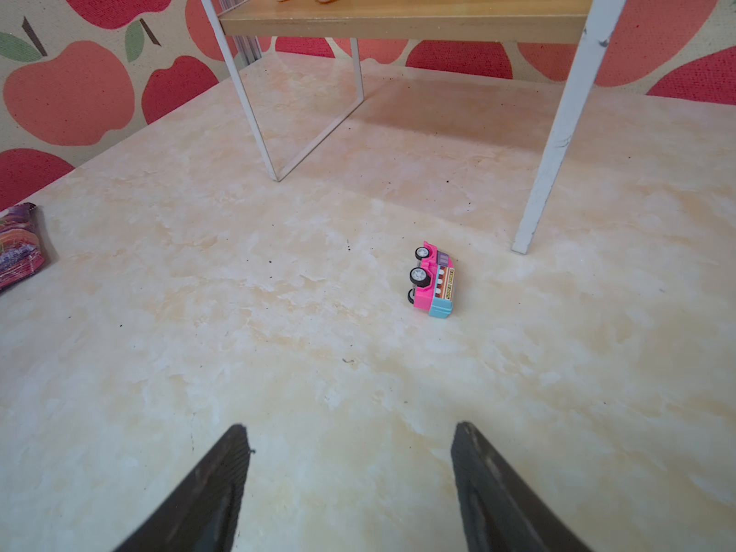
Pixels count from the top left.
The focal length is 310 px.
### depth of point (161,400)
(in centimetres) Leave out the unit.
23.3

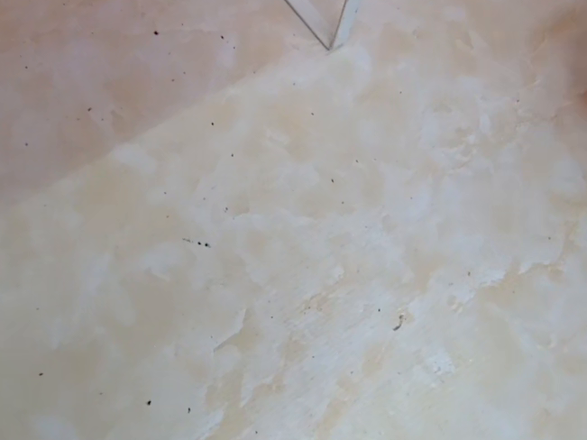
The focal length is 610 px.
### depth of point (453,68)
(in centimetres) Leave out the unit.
38.8

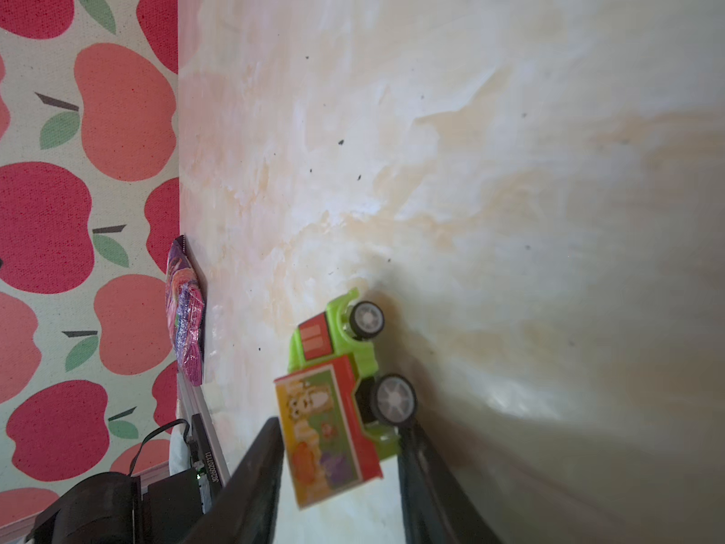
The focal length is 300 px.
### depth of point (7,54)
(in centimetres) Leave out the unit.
35.8

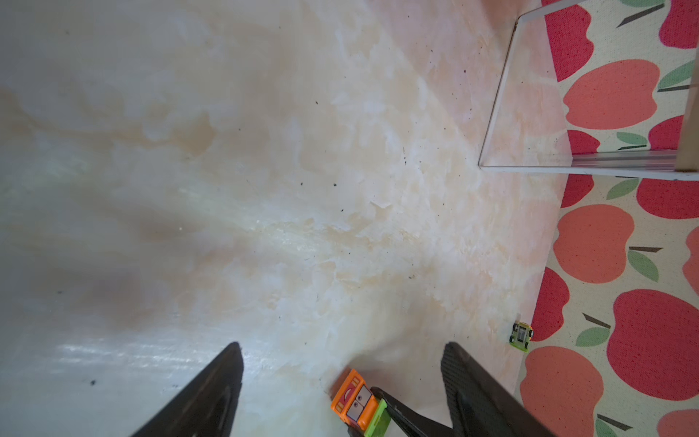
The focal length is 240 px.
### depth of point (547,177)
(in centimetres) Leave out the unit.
50.5

